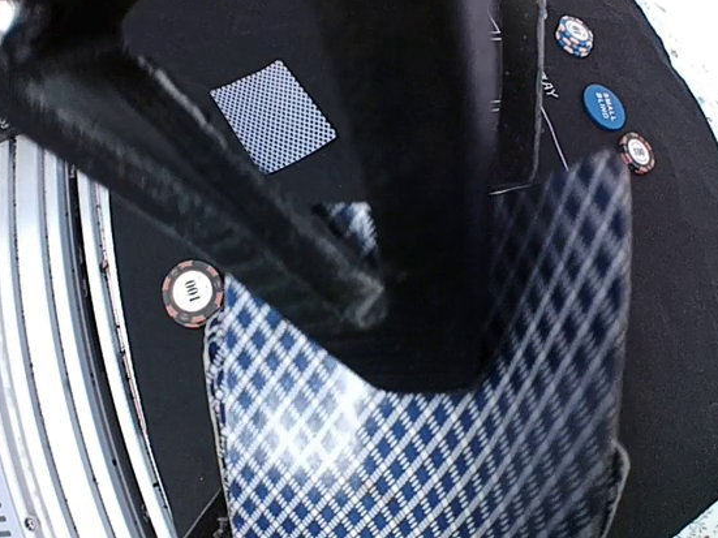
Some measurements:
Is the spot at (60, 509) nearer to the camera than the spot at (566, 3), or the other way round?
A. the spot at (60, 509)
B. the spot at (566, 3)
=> A
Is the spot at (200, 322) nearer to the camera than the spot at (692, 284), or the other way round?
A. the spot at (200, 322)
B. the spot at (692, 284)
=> A
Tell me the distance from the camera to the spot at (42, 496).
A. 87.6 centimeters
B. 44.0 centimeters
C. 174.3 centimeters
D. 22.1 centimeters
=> D
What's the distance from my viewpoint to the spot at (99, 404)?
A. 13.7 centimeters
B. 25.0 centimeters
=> B
